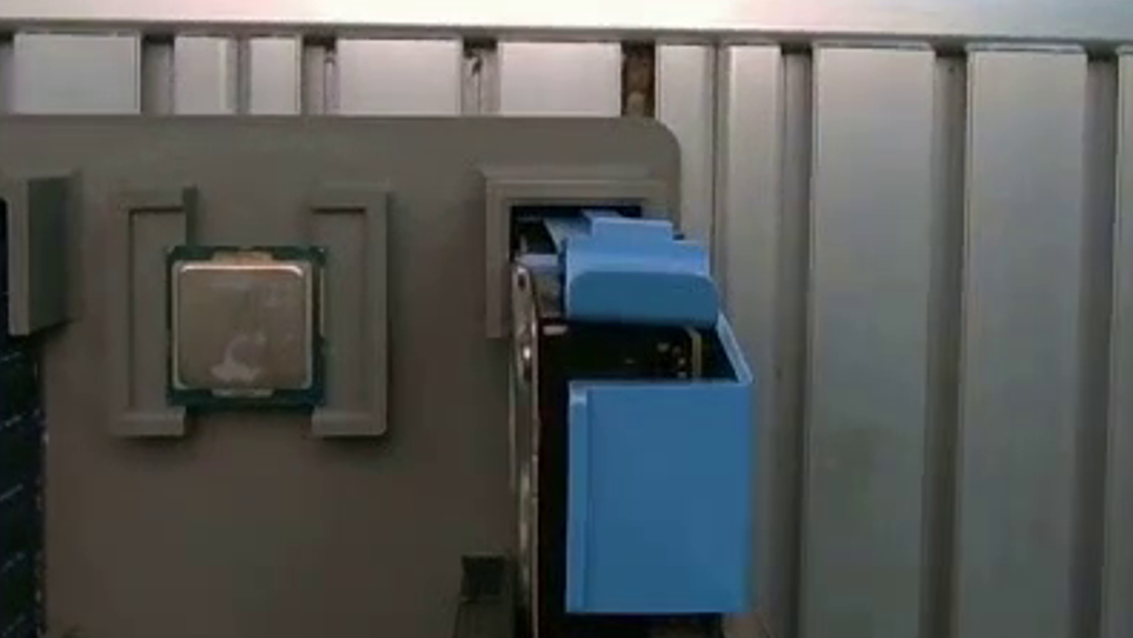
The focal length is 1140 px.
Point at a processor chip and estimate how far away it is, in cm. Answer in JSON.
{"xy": [244, 304], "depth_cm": 26.2}
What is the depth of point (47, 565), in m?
0.275
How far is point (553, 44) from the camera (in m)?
0.285
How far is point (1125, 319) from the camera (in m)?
0.292
